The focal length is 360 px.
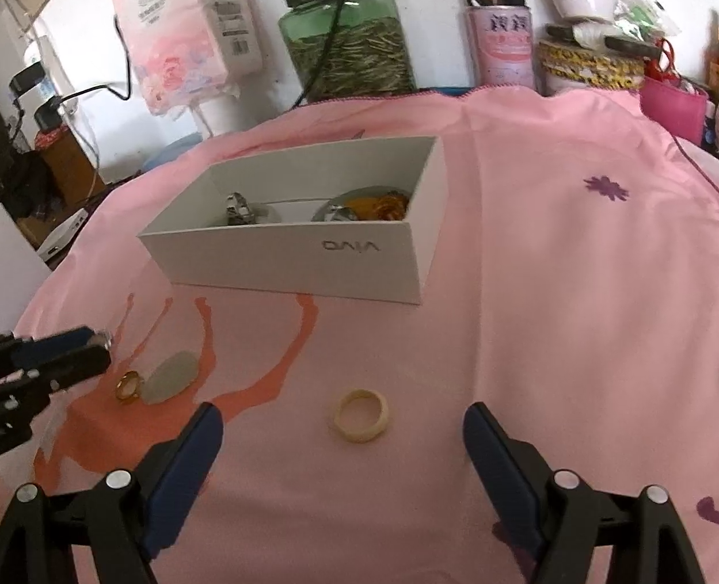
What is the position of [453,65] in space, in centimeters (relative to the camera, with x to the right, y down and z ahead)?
(10.7, -25.5, 32.8)

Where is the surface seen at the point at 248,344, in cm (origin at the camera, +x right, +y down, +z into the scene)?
(-5.7, 2.7, 17.4)

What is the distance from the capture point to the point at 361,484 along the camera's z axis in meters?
0.11

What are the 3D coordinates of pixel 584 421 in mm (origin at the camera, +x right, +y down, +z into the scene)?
(84, 46, 105)

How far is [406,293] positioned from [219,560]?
0.462 feet

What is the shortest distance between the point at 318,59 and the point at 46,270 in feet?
1.32

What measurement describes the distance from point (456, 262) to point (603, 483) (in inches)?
4.92

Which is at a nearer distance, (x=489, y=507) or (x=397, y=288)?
(x=489, y=507)

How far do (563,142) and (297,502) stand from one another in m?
0.31

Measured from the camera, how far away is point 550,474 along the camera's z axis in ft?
0.22

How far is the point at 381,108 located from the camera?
0.29m

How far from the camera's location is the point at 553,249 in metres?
0.17

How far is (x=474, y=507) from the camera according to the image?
0.10 metres

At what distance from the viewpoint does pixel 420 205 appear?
151 millimetres

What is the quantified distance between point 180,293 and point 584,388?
24.0 centimetres

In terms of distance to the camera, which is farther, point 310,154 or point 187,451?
point 310,154

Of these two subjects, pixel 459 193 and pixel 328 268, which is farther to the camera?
pixel 459 193

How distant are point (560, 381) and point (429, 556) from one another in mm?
80

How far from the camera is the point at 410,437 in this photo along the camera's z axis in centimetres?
12.1

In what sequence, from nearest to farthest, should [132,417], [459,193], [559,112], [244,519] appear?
[244,519] → [132,417] → [459,193] → [559,112]

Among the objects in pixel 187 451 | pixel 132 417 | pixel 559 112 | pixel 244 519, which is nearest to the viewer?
pixel 187 451

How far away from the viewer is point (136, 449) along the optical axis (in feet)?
0.46

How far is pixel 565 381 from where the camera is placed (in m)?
0.12
